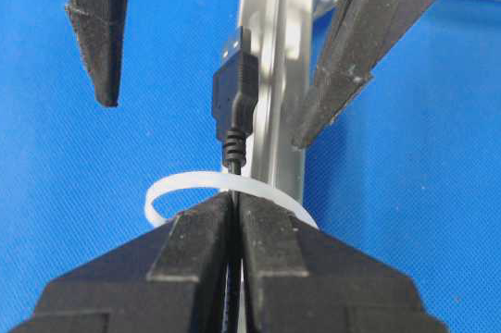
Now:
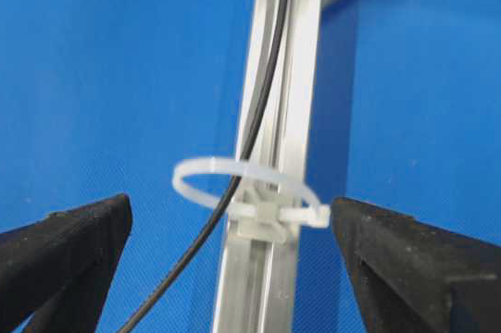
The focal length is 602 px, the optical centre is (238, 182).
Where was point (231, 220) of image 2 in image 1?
hidden
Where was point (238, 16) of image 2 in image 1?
[221, 29]
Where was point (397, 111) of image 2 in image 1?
[401, 130]
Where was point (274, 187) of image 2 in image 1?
hidden
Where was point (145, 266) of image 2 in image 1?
hidden
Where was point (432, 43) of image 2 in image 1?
[436, 55]
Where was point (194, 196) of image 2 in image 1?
hidden
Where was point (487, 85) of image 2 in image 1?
[498, 99]
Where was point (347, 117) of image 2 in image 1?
[345, 137]
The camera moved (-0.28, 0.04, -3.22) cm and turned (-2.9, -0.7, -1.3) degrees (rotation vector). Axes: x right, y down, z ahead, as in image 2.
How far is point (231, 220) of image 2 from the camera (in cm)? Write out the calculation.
In image 1: hidden, so can't triangulate
Depth ≈ 23.2 cm
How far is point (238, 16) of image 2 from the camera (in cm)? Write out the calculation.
In image 1: (221, 29)
Lens distortion: small
Corrected for the turn = (221, 29) rotated by (2.9, 0.7, 1.3) degrees = (232, -4)
Disparity in y = -4 − 16 = -20 px
Pixels from centre = -4 − 182 = -186 px
Depth = (focal length × move down − pixels from centre × move ahead) / disparity = (602 × 0.04 − (-186) × (-3.22)) / (-20) = (24.08 − 598.92) / (-20) = -574.84 / (-20) = 28.7 cm
